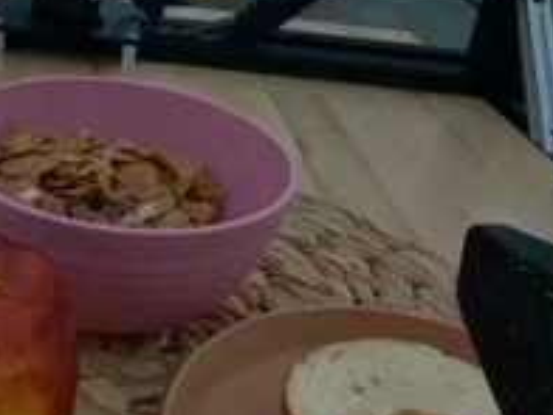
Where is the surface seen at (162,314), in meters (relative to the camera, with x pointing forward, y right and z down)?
(0.356, -0.045, 0.041)

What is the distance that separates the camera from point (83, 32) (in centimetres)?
72.5

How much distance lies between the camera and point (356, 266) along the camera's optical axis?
19.22 inches

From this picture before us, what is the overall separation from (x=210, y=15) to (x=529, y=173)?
1.026 feet

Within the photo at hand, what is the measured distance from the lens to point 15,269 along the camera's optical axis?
0.858 feet

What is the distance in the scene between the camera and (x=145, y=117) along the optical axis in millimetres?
443

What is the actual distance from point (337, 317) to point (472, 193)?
26.9cm

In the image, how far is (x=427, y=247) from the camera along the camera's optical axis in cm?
55.1

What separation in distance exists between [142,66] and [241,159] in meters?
0.339

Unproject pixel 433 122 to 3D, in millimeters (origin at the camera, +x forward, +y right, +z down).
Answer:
(752, 118, -68)

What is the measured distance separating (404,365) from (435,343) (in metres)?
0.031

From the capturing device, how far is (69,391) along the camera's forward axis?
10.43 inches

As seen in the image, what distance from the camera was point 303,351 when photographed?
0.385 meters

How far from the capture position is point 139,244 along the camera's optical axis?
0.323 metres

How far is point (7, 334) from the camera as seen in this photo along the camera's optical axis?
244 millimetres

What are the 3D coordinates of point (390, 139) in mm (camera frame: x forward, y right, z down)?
(699, 80, -51)
